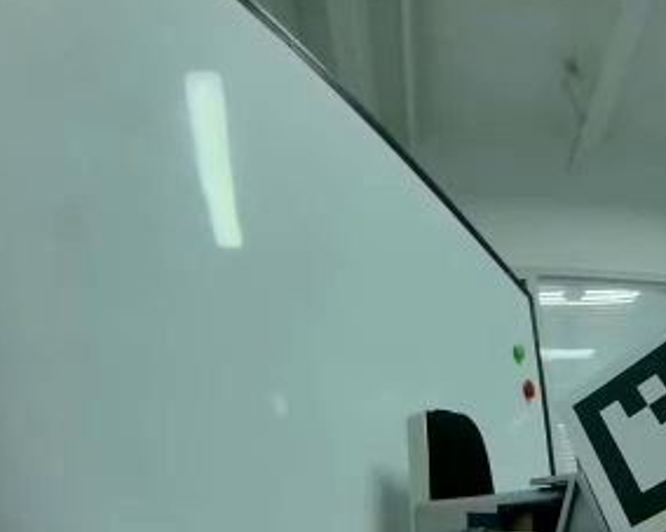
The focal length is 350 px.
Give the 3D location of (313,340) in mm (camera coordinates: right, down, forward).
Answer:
(-15, 50, 245)

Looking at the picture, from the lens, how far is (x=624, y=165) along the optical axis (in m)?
1.847

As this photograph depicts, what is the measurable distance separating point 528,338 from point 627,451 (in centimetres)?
51.3

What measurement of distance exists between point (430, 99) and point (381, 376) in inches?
93.91

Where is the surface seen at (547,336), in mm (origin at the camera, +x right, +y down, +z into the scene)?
(905, 277, 1309)

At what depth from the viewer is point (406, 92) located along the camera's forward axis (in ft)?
6.809

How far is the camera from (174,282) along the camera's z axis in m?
0.204

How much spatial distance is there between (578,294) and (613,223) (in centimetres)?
57.9

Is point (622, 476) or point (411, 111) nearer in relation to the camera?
point (622, 476)

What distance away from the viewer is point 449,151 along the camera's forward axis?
7.346ft

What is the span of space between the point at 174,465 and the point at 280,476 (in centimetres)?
5.8

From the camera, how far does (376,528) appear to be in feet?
0.655

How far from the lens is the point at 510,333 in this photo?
1.569ft

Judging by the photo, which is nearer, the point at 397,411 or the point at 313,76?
the point at 397,411

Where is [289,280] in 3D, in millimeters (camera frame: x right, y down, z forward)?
(-29, 9, 256)

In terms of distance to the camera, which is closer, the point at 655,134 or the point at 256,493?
the point at 256,493

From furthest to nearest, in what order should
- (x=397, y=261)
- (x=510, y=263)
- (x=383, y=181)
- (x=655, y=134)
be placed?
(x=655, y=134), (x=510, y=263), (x=383, y=181), (x=397, y=261)

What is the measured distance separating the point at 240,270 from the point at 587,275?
170.7cm

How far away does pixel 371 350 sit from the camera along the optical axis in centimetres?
27.7

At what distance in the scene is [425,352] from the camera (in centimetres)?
32.0

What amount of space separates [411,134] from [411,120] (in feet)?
0.322

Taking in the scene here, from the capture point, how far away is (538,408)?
44.9 centimetres

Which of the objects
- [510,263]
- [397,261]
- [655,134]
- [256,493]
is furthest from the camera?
[655,134]
